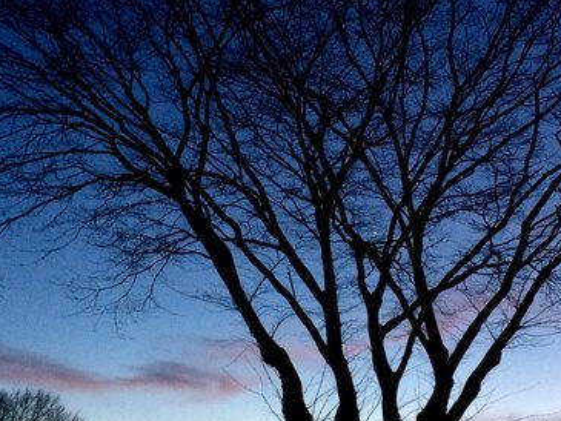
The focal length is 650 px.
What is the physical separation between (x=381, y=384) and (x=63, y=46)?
5.23 m

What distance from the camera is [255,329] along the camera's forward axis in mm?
7114

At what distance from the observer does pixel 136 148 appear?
7.80 m

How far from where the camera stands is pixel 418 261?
7.32 meters

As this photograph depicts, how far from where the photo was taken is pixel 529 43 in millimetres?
7458

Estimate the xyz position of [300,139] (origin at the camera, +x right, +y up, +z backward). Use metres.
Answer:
(0.24, 0.84, -7.74)

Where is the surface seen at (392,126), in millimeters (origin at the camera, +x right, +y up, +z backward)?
(1322, 984, -7663)

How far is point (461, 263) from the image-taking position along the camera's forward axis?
760 cm

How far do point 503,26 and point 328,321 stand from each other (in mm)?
3928

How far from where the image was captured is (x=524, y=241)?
7500 mm

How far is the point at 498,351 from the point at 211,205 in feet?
12.1

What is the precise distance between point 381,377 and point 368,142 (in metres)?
2.71

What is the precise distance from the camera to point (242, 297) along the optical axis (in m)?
7.14

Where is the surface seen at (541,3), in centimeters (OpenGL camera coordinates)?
(296, 234, -730)

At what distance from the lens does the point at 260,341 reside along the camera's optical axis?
7121 mm

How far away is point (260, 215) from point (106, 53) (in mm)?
2563

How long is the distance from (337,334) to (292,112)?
101 inches

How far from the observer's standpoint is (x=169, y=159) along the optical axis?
763 cm
